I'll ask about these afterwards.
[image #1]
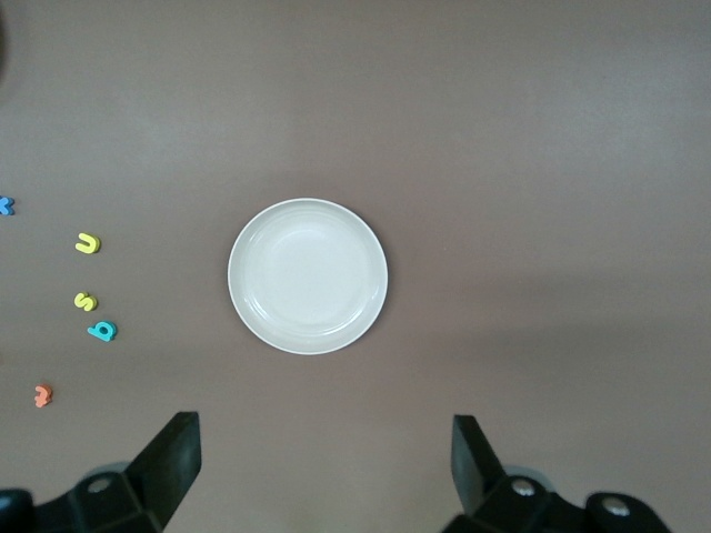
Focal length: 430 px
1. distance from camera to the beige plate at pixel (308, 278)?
It's about 55.6 centimeters away.
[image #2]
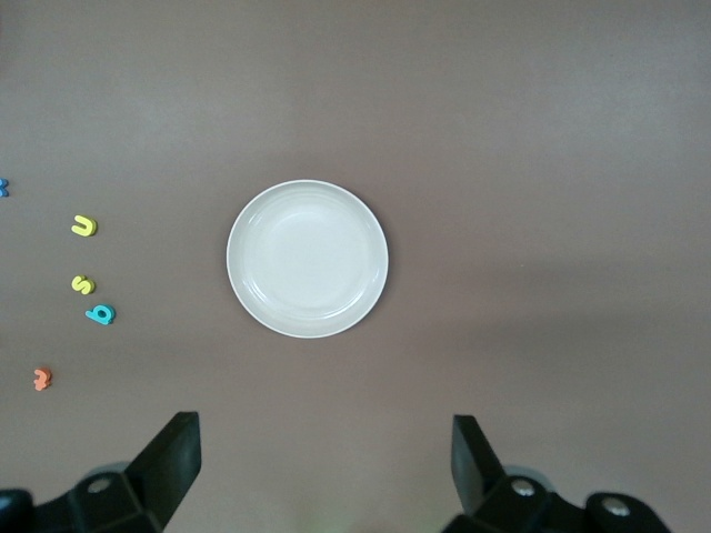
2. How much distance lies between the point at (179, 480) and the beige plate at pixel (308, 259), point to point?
About 42.5 centimeters, straight-line.
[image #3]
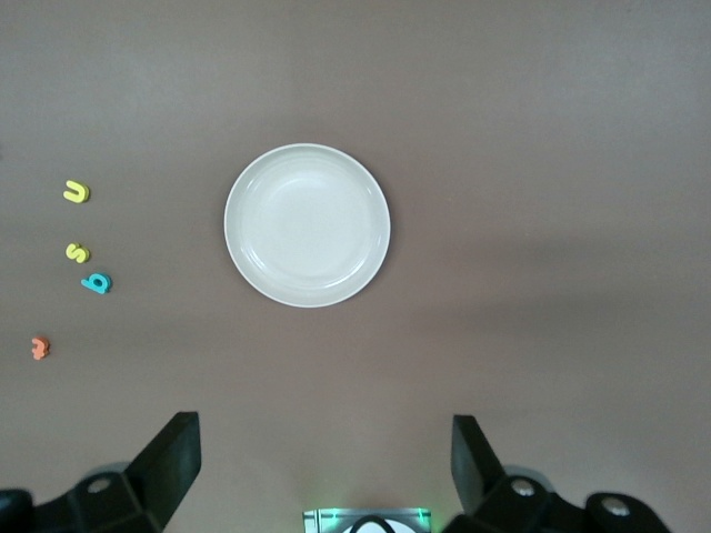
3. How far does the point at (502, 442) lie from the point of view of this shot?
It's 62.2 centimeters away.
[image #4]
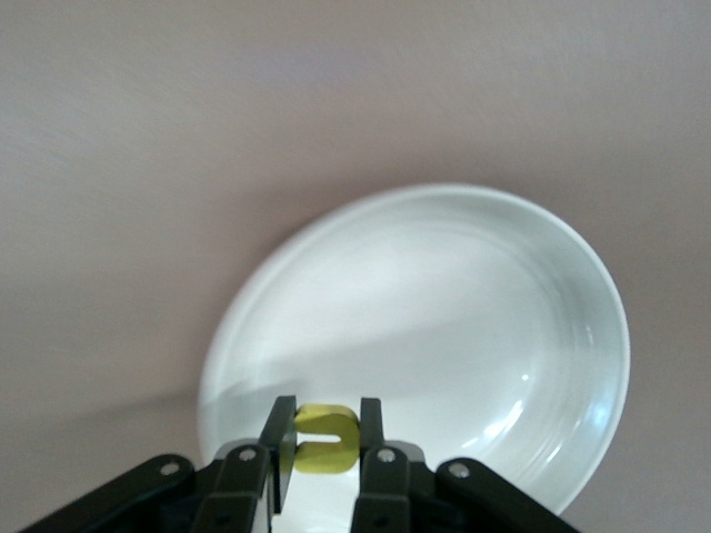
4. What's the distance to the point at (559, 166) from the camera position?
20.9 centimeters.
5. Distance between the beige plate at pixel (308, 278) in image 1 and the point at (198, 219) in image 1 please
Just about 16.0 centimeters.
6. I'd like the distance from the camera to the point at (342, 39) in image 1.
That's 51.1 centimeters.
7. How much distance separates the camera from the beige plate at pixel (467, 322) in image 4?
21.2 centimeters or so.
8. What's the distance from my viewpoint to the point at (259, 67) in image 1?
51.8 centimeters.
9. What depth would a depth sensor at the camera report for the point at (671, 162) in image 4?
I'd estimate 21.8 centimeters.
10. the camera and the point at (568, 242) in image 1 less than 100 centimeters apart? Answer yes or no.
Yes
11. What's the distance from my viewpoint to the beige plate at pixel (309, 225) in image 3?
53.5 centimeters, roughly.
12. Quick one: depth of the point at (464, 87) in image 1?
The depth is 51.8 centimeters.
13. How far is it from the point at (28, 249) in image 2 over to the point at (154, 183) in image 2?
About 19.6 centimeters apart.
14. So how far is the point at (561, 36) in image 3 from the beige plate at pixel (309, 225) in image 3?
Estimated: 36.2 centimeters.
